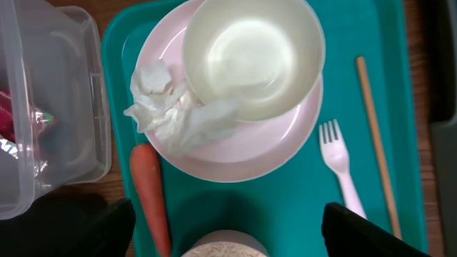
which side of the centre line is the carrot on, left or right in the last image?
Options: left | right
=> left
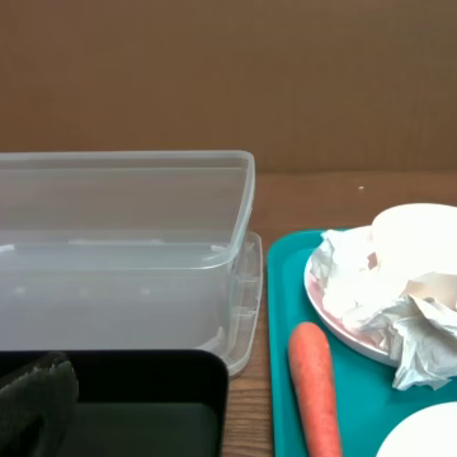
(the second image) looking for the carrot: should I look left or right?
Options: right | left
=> right
